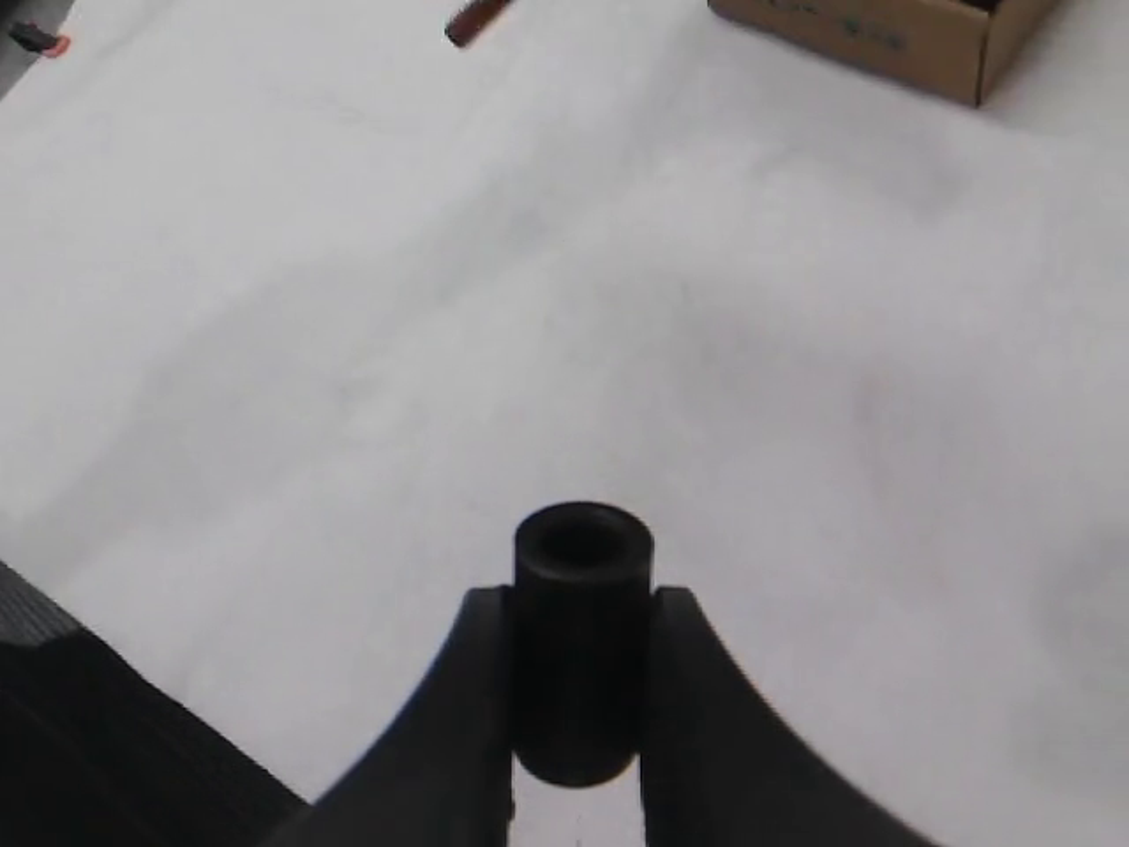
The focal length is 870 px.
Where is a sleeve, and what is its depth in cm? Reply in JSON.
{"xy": [583, 682], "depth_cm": 10.5}
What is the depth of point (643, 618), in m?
0.105
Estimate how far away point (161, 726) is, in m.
0.384
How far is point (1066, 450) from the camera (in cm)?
31.1
